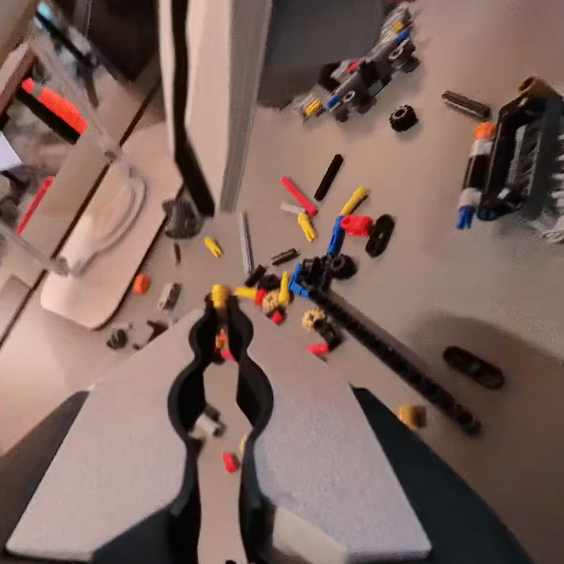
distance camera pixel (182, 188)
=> 38.4 centimetres.
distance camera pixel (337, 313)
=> 21.6 centimetres.
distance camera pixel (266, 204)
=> 30.7 centimetres.
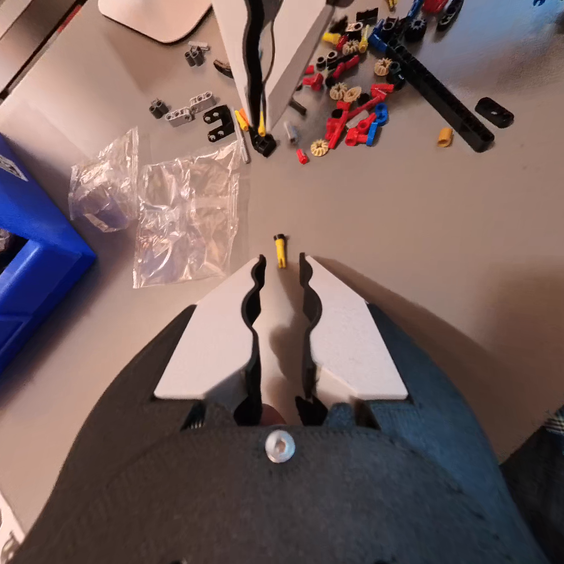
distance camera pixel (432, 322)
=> 13.6 centimetres.
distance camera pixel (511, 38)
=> 15.3 centimetres.
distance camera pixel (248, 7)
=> 11.0 centimetres.
